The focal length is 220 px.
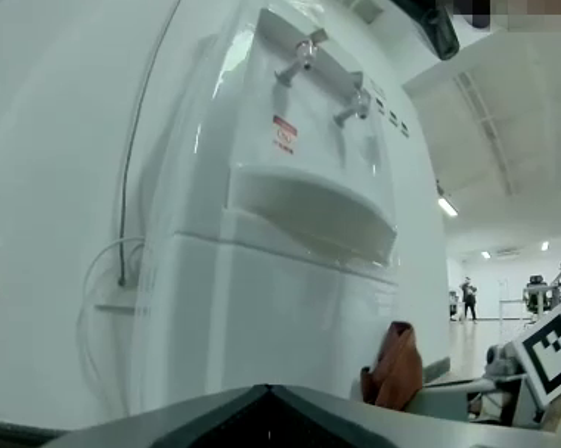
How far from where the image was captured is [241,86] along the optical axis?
213mm

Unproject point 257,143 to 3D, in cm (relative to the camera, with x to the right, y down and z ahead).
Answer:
(-2.1, -7.7, 21.4)

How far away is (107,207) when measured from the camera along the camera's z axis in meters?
0.35

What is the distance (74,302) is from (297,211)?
1.309 ft

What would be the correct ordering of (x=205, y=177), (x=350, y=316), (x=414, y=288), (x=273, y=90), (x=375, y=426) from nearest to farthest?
(x=375, y=426)
(x=205, y=177)
(x=350, y=316)
(x=273, y=90)
(x=414, y=288)

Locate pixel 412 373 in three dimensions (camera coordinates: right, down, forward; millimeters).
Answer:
(130, 134, 164)

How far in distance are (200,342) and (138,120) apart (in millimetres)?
498

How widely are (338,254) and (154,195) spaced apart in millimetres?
357

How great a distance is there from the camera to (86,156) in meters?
0.35

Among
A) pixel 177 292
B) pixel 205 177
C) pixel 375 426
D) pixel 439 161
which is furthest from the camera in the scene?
pixel 439 161

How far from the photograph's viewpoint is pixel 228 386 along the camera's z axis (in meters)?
0.11

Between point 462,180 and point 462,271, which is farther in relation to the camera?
point 462,271

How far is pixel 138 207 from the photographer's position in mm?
380

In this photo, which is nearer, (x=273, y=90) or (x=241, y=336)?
(x=241, y=336)

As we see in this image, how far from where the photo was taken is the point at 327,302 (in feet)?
0.58

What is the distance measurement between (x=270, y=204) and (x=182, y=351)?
0.11 metres

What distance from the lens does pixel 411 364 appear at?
16.8 centimetres

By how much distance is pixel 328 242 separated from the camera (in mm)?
188

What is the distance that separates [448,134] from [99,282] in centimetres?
452.5

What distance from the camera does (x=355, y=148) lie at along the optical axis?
339mm

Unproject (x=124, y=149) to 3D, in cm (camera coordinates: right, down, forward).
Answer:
(-30.1, -16.2, 39.3)

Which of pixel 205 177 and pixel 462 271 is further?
pixel 462 271

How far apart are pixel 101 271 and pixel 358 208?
1.331ft
